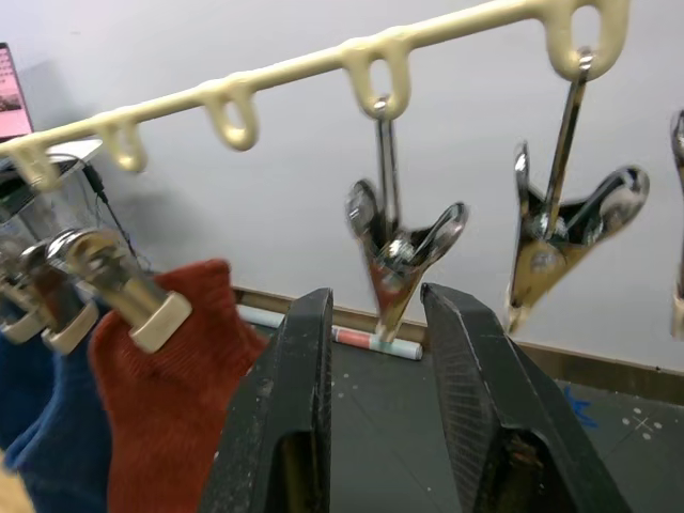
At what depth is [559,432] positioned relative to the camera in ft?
0.197

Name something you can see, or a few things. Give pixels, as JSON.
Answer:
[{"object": "clip", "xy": [399, 251]}]

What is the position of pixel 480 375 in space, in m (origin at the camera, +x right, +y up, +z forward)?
(0.022, -0.020, 0.067)

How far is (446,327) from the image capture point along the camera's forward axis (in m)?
0.087

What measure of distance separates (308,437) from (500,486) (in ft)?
0.104

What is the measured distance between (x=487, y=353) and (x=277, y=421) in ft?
0.121

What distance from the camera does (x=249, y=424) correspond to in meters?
0.063

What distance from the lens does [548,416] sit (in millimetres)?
62

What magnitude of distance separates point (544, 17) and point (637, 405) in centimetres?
104.1

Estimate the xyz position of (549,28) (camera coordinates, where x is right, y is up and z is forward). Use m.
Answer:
(0.064, 0.070, 0.126)

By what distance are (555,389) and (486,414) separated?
14mm

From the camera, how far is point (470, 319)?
80 millimetres

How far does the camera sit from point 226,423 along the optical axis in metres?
0.067

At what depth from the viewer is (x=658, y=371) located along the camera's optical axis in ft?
2.819

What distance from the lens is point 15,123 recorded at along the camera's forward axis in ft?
3.046
